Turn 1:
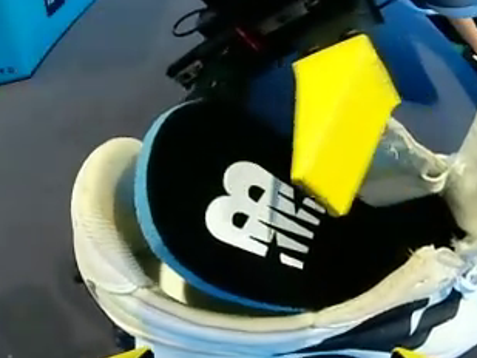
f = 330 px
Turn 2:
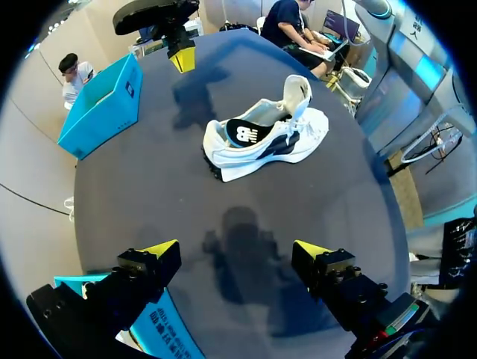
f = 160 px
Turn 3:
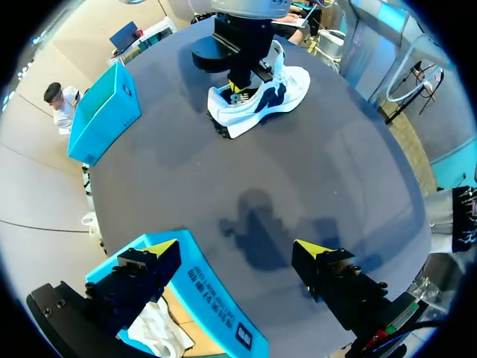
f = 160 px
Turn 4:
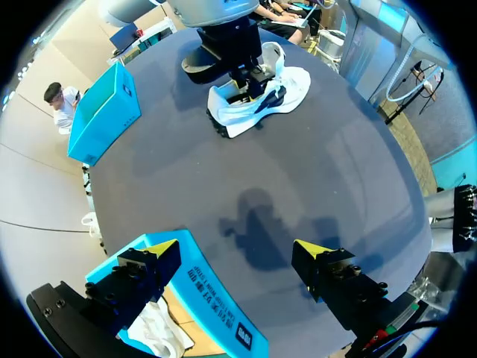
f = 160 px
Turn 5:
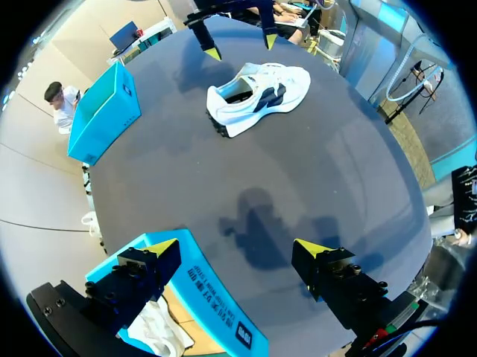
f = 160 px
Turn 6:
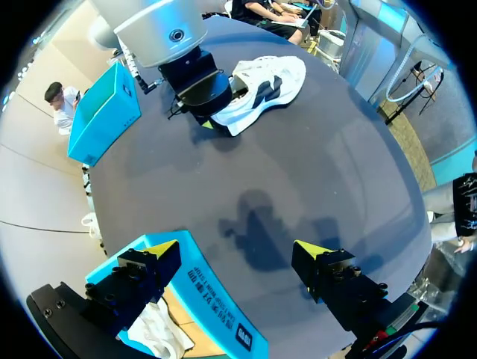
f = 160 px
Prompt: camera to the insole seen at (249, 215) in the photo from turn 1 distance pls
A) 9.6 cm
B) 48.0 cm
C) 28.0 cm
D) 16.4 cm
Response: A

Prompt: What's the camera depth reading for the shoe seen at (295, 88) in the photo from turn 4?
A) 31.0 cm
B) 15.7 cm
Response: A

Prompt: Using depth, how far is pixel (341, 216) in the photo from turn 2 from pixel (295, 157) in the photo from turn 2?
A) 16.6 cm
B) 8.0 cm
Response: A

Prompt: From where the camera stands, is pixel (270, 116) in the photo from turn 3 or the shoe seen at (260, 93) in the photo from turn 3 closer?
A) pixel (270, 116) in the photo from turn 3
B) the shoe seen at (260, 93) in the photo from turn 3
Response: B

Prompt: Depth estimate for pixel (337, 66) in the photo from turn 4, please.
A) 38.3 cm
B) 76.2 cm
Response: B

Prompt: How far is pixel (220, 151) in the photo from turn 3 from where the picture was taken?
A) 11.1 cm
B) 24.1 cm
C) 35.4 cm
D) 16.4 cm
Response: C

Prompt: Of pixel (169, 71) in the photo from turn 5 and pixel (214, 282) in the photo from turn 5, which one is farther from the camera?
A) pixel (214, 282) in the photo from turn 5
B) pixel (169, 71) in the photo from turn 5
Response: B

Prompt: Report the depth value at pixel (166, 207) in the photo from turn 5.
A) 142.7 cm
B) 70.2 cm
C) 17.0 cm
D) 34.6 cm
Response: D

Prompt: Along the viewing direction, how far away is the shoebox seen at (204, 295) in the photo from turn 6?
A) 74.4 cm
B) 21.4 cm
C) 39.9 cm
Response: B

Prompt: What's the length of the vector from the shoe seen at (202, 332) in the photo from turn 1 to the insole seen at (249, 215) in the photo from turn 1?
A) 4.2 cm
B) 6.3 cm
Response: A

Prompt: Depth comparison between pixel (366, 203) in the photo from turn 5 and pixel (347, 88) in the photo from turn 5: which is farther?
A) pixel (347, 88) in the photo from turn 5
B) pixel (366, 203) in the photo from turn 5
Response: A

